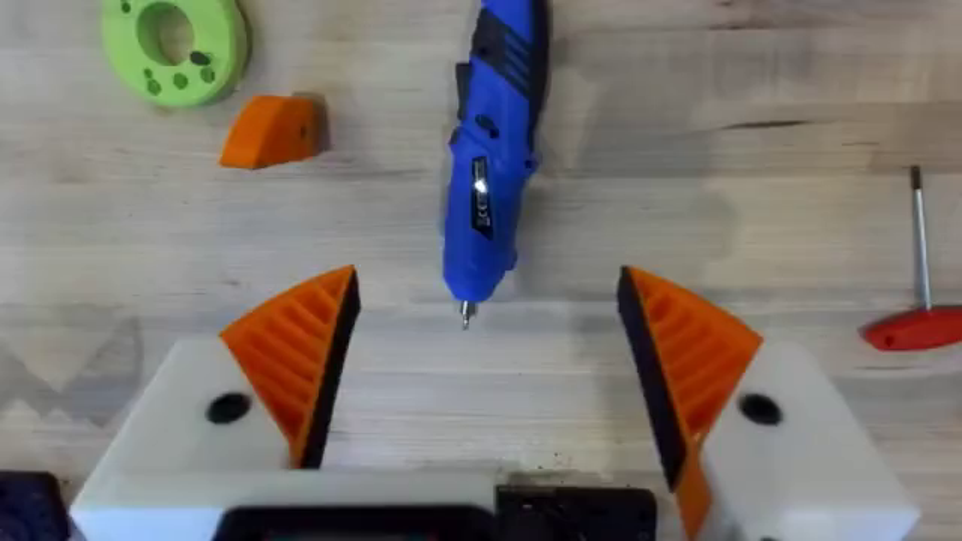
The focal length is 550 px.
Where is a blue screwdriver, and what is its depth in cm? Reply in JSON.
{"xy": [489, 167], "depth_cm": 33.2}
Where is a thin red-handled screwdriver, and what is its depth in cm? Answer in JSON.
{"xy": [920, 286], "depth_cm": 37.6}
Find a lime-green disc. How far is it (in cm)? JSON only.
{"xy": [175, 50], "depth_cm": 36.5}
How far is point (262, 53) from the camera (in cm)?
36.4
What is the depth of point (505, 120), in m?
0.327
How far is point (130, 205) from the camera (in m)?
0.398
